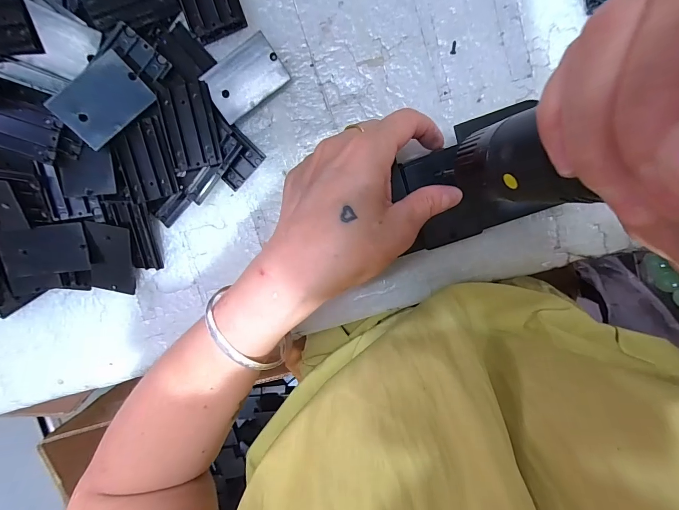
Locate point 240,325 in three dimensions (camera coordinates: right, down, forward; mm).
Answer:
(-51, 37, 175)

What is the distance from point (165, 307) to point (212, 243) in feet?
0.224

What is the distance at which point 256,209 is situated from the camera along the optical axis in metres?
0.259

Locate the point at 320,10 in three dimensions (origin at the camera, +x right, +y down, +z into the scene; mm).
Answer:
(-13, -170, 235)

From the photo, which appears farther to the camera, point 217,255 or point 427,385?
point 217,255

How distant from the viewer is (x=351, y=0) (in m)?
0.232

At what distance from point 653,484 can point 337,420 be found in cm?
11.5

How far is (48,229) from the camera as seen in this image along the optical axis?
247 mm

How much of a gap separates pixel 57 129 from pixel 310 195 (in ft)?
0.621

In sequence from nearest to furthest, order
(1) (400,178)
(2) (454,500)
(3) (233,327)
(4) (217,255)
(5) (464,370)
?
(2) (454,500) < (5) (464,370) < (3) (233,327) < (1) (400,178) < (4) (217,255)

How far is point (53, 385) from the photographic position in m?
0.290

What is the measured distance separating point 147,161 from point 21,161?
86 millimetres

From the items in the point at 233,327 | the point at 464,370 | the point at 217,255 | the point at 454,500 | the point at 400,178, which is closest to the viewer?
the point at 454,500

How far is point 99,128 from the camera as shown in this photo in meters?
0.226

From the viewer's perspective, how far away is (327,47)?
237 mm

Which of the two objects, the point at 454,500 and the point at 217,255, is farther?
the point at 217,255

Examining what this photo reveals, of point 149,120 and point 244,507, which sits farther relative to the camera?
point 149,120

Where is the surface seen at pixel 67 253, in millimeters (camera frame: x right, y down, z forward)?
(-206, -1, 256)

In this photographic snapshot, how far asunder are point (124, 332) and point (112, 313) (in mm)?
19

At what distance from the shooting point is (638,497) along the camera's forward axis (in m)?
0.104

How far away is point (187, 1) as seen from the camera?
0.749ft

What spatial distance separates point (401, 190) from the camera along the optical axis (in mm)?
226

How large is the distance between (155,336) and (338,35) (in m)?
0.268
